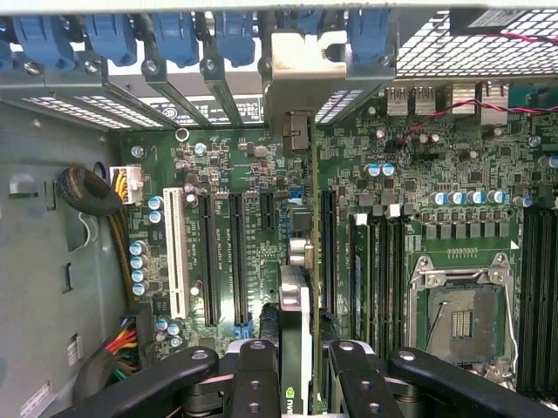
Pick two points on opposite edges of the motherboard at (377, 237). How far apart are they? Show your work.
Actual size: about 28.3 cm
Endpoints: (128, 215), (534, 251)
Apparent size = sqrt((534 - 128)^2 + (251 - 215)^2) = 408 px
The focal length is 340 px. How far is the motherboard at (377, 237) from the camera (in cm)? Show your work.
Distance from the camera = focal length * actual size / apparent size = 340 * 28.3 / 408 = 23.6 cm
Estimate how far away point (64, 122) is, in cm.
17.3
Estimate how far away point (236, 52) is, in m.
0.109
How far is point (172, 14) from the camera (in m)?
0.101
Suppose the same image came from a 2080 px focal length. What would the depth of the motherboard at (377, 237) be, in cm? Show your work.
Distance from the camera = focal length * actual size / apparent size = 2080 * 28.3 / 408 = 144.3 cm
